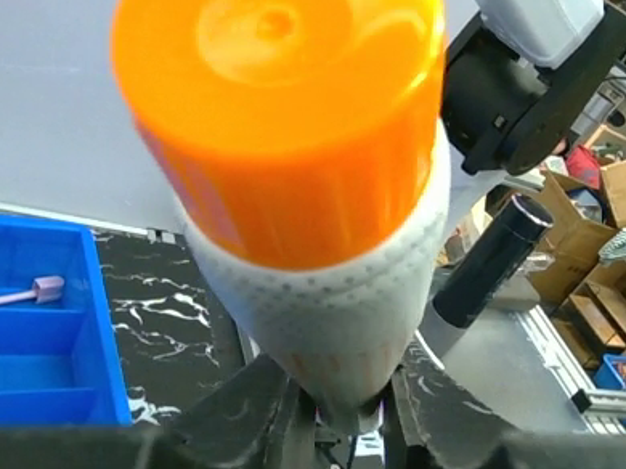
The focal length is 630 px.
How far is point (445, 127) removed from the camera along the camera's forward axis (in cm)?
44.5

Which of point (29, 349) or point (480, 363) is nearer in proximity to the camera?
point (29, 349)

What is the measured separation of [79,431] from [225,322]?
69.1 cm

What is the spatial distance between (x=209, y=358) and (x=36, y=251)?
0.651 ft

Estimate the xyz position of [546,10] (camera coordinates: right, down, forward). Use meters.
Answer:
(0.133, -0.127, 0.348)

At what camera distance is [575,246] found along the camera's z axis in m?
2.79

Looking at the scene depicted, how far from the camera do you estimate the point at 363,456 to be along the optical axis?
64.6cm

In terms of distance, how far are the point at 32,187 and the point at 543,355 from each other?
30.27 inches

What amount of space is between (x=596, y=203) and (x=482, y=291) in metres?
2.47

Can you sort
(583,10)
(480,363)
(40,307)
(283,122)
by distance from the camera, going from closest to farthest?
(283,122) < (583,10) < (40,307) < (480,363)

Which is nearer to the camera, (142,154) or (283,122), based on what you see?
(283,122)

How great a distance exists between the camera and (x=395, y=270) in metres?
0.06

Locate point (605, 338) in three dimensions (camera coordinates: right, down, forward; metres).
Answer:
(1.333, 0.471, 2.743)

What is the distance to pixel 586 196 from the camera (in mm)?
3057

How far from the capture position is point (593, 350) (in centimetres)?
276.3

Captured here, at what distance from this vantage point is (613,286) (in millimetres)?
2967

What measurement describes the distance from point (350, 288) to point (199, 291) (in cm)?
69.0

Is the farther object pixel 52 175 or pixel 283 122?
pixel 52 175

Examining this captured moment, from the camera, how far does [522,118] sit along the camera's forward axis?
0.40 metres

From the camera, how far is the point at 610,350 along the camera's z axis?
2728 millimetres

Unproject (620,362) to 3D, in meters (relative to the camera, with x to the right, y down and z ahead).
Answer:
(1.362, 0.565, 2.663)

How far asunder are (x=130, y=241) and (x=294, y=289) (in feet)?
2.36

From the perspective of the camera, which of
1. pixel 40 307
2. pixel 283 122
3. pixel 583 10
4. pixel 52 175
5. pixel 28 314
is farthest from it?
pixel 52 175
